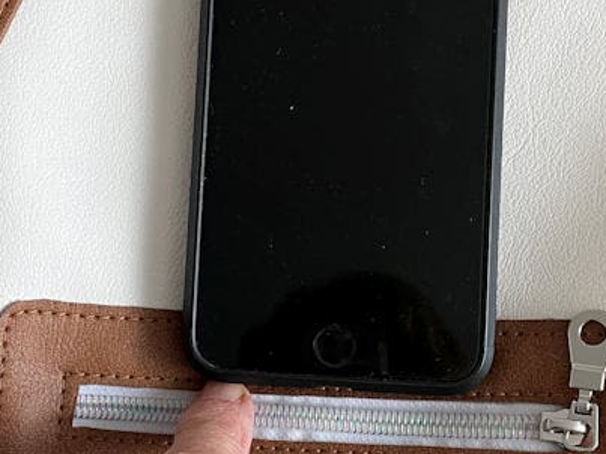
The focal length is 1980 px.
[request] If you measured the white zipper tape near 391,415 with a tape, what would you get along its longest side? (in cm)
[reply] That's around 13.6 centimetres.
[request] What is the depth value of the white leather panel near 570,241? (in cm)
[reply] Approximately 51.7 centimetres.
